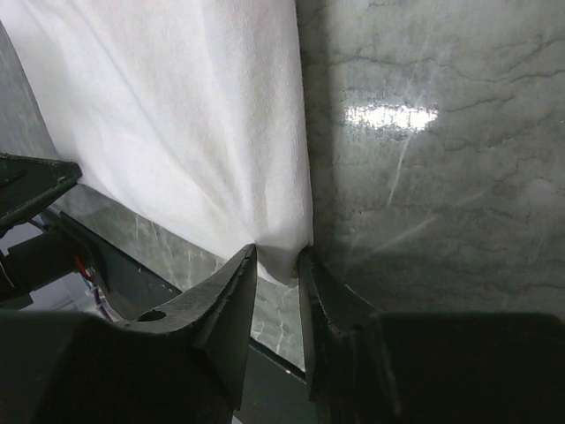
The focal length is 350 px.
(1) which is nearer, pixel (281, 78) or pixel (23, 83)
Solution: pixel (281, 78)
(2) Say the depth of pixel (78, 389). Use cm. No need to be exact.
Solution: 3
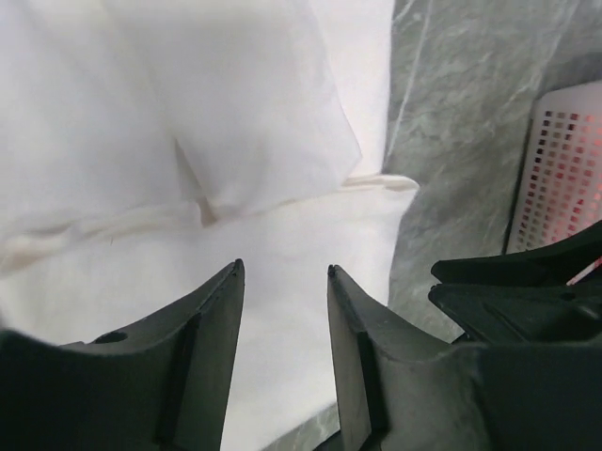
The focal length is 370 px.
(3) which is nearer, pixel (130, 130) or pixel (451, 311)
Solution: pixel (130, 130)
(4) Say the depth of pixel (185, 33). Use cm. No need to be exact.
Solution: 18
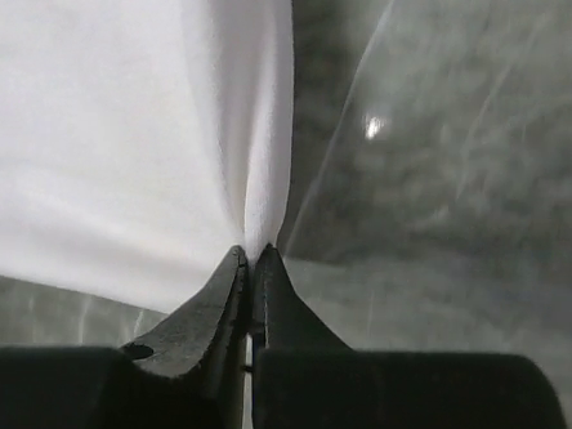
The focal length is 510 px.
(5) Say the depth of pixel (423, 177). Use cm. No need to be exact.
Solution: 14
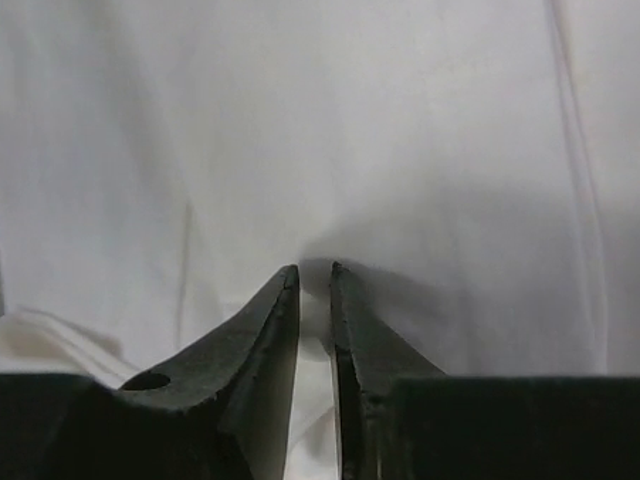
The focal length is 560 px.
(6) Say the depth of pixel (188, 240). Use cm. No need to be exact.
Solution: 18
